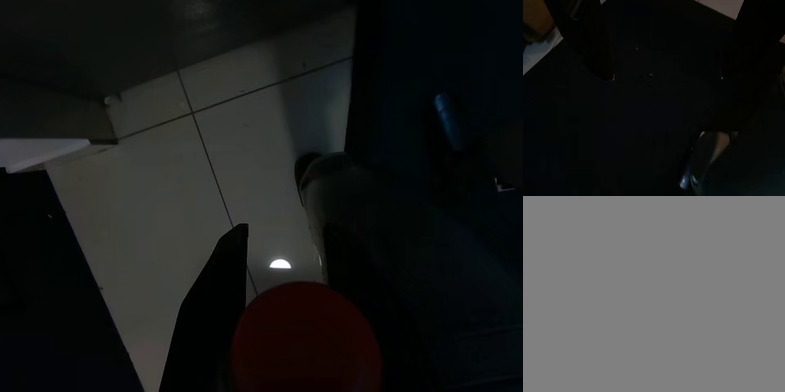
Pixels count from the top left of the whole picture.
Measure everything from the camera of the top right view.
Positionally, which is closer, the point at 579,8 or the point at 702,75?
the point at 579,8

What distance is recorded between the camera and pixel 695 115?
0.514 m

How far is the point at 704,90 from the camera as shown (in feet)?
1.778

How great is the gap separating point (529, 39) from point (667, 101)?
2.012 ft

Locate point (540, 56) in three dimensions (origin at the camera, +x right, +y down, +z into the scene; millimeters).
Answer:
(-438, -159, 681)

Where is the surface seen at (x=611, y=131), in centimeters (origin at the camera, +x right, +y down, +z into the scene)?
(-12.8, 10.0, 52.6)

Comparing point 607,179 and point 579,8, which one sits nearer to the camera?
point 579,8

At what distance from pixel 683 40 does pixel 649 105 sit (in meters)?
0.260

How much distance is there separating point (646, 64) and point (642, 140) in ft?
0.810

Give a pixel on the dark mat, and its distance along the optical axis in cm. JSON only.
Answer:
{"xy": [643, 123], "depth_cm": 52.3}

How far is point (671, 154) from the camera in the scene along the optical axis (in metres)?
0.481

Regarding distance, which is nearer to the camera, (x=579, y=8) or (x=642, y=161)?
(x=579, y=8)

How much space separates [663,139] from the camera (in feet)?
1.639

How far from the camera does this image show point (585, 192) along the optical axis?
0.476 meters

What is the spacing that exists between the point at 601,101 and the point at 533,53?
0.381 metres

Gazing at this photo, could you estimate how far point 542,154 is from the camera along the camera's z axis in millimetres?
529

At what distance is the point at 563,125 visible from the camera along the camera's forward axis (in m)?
0.553

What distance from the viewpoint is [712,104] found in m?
0.522
